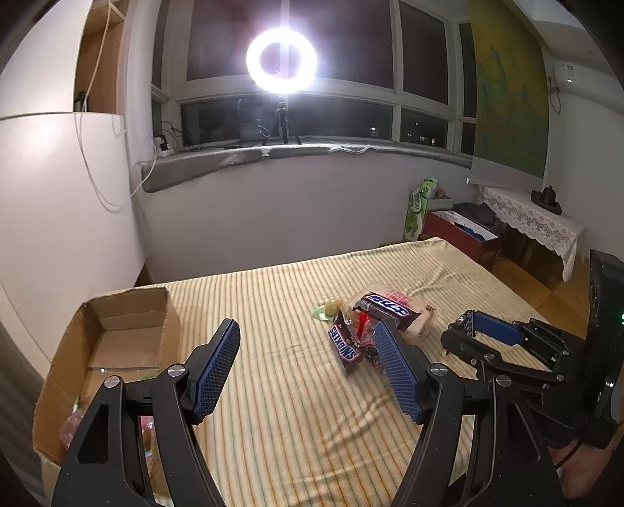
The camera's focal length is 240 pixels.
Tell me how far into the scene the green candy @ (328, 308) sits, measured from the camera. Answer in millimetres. approximately 324 millimetres
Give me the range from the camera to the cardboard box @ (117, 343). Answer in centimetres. approximately 24.5 centimetres
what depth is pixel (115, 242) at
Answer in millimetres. approximately 492 millimetres
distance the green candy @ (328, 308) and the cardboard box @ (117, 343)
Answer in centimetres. approximately 31.1 centimetres
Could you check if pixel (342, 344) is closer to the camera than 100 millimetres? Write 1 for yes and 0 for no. 0
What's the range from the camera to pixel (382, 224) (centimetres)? approximately 98.3 centimetres
